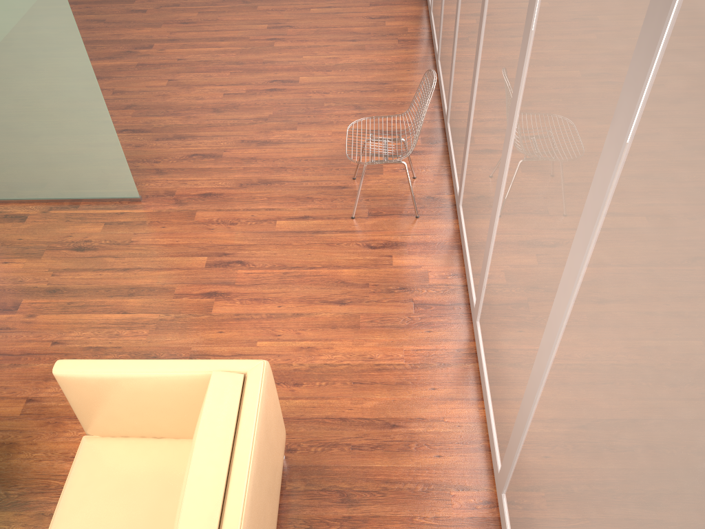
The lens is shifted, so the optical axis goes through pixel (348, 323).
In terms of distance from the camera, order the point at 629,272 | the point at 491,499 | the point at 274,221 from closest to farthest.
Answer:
the point at 629,272
the point at 491,499
the point at 274,221

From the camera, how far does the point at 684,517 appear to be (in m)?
1.11

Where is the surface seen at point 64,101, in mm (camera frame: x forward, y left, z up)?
(3838, 1791, 1401)

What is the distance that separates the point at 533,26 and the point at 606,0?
0.74 m

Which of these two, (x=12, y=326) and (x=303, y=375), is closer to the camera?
(x=303, y=375)

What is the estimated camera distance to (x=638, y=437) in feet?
4.29

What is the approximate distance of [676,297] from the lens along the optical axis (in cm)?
114

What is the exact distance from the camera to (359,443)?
3.04 meters

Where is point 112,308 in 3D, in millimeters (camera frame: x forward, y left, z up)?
(3721, 1442, 94)

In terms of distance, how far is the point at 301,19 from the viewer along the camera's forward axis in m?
6.32

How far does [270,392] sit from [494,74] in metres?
1.82

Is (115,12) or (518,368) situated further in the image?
(115,12)

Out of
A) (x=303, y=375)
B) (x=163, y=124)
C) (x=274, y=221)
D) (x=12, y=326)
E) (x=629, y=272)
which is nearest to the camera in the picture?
(x=629, y=272)

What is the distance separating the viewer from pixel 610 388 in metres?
1.47

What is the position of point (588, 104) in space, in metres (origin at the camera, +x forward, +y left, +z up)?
(1.60, -0.64, 0.58)

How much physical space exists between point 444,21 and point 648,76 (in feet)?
13.7

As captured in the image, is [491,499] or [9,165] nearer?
[491,499]

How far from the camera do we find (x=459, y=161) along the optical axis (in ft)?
13.4

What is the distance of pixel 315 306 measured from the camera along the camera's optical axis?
144 inches

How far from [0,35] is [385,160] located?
7.83 ft

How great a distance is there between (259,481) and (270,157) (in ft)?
10.2

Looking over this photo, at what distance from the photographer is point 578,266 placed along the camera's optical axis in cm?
167

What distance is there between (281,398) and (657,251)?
91.1 inches
